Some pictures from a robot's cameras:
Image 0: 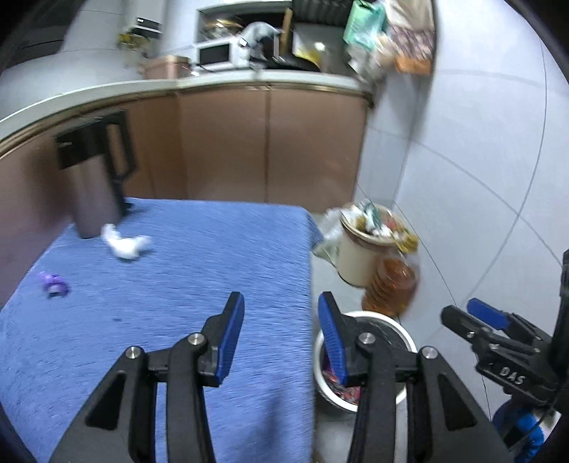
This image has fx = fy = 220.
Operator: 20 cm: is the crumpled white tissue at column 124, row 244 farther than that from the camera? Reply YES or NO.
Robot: YES
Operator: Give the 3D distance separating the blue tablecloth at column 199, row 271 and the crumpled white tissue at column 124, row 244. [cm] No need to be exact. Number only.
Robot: 14
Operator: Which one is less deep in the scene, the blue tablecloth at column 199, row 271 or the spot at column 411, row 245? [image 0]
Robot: blue tablecloth at column 199, row 271
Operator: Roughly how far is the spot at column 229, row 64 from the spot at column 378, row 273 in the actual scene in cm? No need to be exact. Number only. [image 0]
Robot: 148
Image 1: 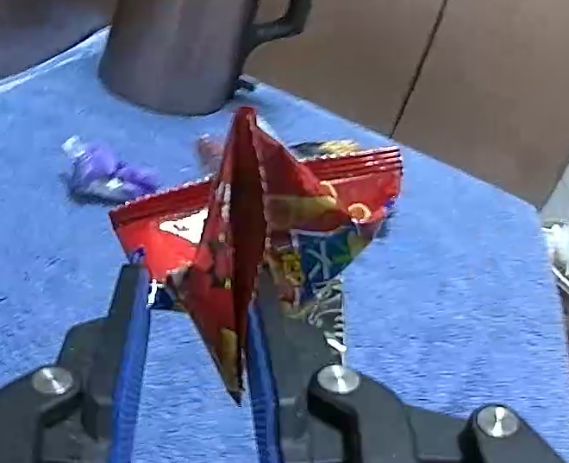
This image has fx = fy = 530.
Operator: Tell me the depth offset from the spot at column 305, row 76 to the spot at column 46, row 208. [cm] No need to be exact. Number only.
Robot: -90
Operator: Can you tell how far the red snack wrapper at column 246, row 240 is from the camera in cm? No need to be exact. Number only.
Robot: 11
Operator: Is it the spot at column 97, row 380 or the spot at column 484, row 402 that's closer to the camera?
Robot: spot at column 97, row 380
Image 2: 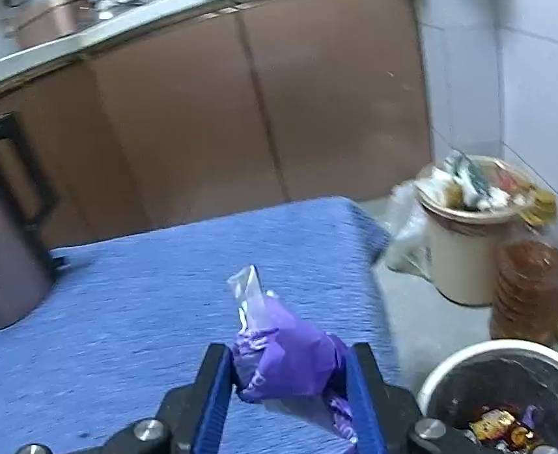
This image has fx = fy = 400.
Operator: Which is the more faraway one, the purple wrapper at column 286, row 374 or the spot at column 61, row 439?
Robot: spot at column 61, row 439
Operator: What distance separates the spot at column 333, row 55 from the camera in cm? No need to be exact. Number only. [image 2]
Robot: 97
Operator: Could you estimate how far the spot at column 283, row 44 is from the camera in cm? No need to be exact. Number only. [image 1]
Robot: 123
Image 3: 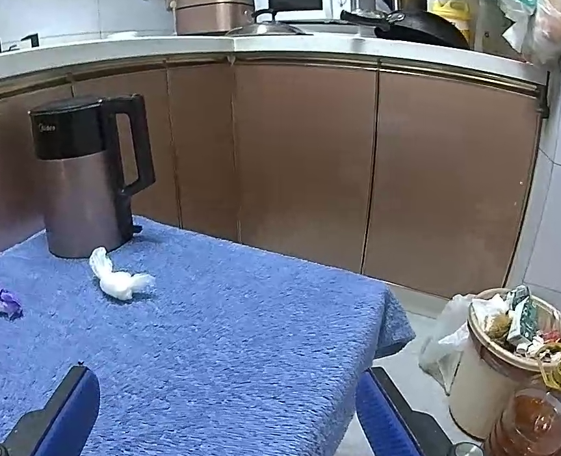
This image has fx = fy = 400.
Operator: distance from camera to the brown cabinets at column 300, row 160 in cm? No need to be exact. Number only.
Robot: 120
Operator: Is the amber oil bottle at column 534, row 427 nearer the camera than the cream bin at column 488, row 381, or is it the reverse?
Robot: amber oil bottle
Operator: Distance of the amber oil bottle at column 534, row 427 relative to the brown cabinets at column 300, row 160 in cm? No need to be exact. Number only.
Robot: 94
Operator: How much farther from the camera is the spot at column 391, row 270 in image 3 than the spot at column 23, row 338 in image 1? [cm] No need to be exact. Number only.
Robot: 92
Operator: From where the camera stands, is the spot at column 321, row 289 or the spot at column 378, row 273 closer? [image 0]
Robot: spot at column 378, row 273
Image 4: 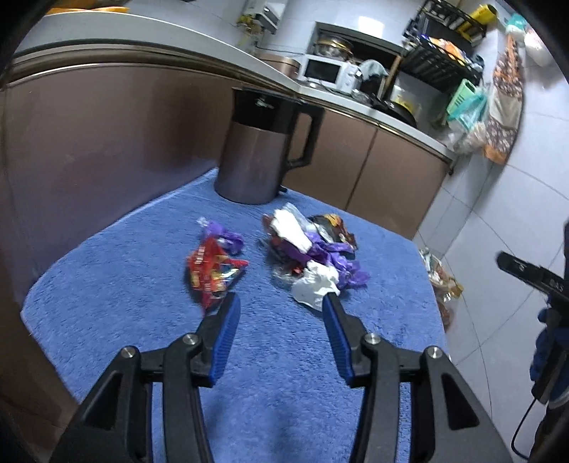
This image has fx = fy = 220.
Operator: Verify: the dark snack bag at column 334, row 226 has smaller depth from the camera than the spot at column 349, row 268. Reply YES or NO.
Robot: NO
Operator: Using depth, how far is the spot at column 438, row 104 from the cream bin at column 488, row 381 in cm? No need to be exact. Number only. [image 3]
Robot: 68
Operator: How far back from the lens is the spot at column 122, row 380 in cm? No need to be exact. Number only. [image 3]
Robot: 35
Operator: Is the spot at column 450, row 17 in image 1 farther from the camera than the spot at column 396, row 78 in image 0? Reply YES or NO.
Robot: YES
